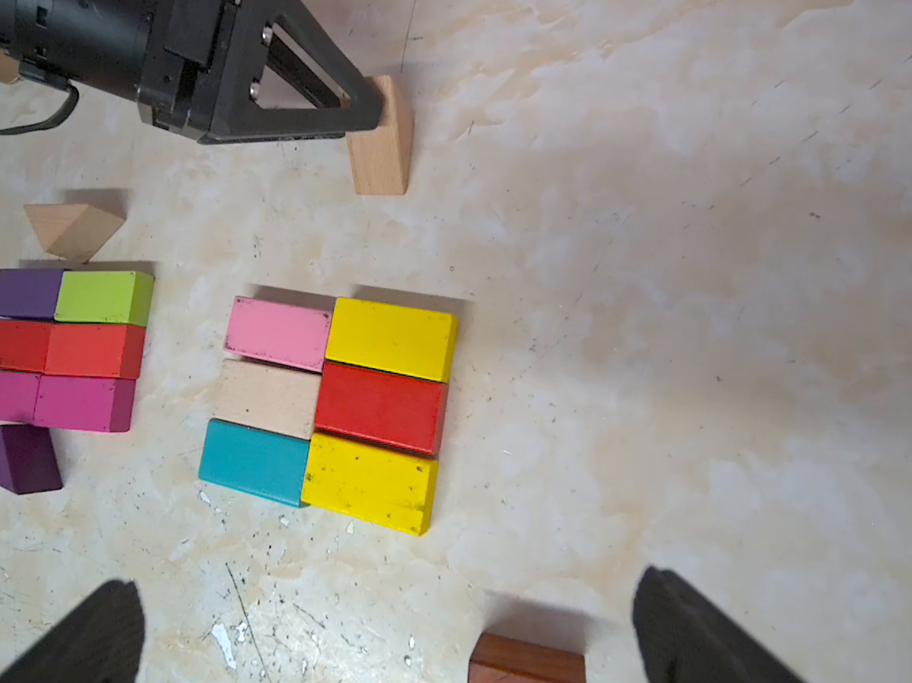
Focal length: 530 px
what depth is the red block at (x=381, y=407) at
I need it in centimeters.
About 25.1 cm.
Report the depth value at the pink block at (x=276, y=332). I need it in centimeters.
About 27.7 cm.
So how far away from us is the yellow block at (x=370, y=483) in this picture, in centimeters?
About 24.5 cm.
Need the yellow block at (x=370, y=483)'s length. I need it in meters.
About 0.062 m.
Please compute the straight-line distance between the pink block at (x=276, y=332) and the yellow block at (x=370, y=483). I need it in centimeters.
About 8.7 cm.
